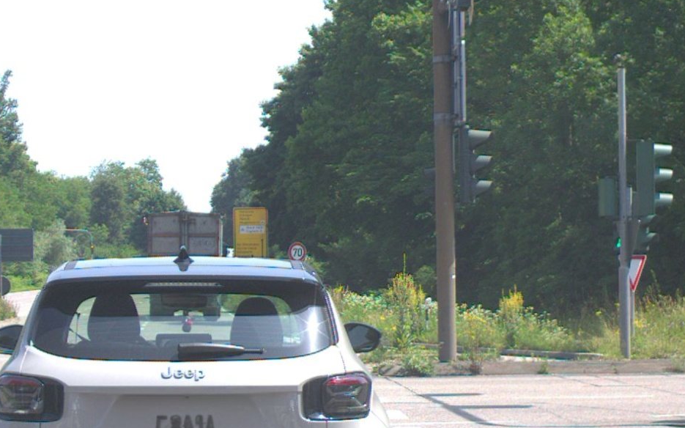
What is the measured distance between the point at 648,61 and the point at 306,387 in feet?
181

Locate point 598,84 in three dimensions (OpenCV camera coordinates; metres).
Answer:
(6.41, -3.21, 63.37)

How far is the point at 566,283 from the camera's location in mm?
63562

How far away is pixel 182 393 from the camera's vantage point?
9.82 metres

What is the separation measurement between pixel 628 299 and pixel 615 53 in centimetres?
750

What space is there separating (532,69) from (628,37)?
12.9ft

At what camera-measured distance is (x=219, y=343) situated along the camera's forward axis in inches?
483

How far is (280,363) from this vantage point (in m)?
9.96

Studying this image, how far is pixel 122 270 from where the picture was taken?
34.5 ft

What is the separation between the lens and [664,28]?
60.7 metres

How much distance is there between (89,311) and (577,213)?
56.8m

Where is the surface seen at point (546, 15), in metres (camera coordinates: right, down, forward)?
(5.47, -5.28, 67.72)

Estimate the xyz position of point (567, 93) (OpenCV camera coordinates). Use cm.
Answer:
(572, -304, 6433)

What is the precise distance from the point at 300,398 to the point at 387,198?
6468 cm

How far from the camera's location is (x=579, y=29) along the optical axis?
64.2 m

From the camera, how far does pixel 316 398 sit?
388 inches

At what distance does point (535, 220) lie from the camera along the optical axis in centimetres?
6629
